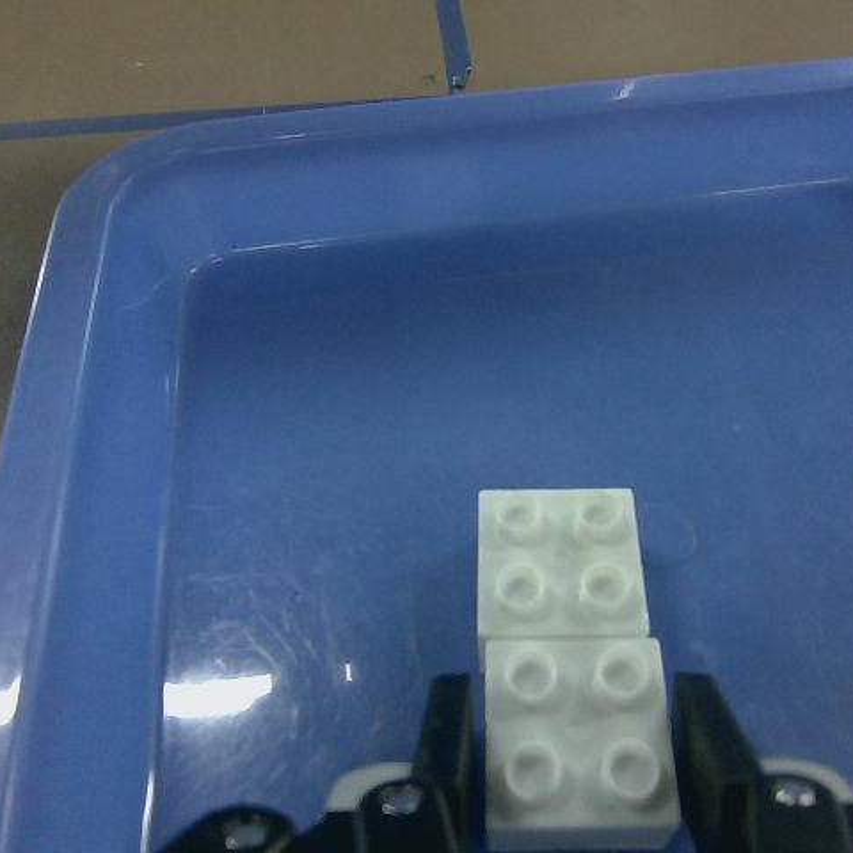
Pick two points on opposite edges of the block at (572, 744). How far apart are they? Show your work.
True span ~ 3.1 cm
Endpoints: (485, 745), (668, 743)
Apparent span = sqrt((668 - 485)**2 + (745 - 743)**2) = 183 px
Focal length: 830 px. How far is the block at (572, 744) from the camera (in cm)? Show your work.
Depth = focal length * true span / apparent span = 830 * 3.1 / 183 = 14.1 cm
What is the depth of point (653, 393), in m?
0.212
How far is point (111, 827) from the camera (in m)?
0.145
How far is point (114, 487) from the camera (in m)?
0.179
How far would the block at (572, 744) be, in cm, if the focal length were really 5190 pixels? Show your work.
Depth = focal length * true span / apparent span = 5190 * 3.1 / 183 = 87.9 cm
